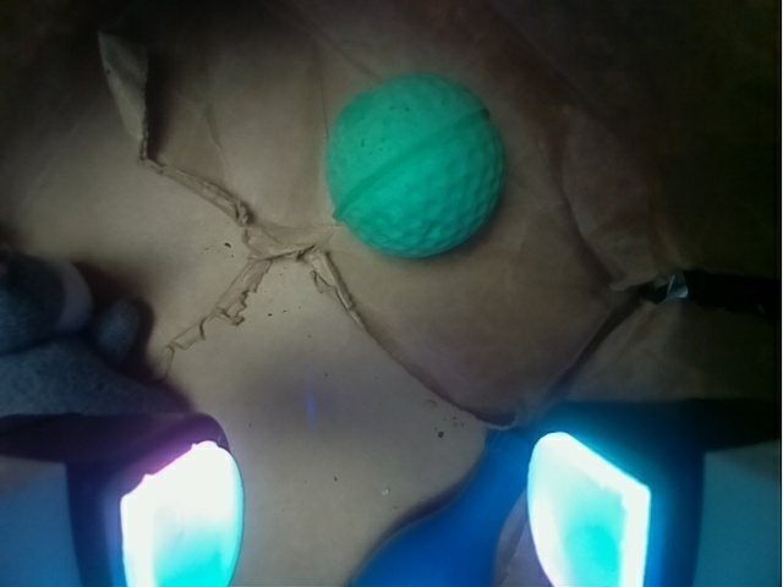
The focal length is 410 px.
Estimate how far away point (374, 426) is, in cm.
11.3
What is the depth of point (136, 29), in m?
0.102
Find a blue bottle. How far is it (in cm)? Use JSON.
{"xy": [477, 527], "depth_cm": 10.0}
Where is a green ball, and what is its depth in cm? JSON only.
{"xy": [416, 165], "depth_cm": 8.1}
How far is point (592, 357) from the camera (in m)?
0.111
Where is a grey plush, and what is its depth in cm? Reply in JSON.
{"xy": [49, 349], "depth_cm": 8.6}
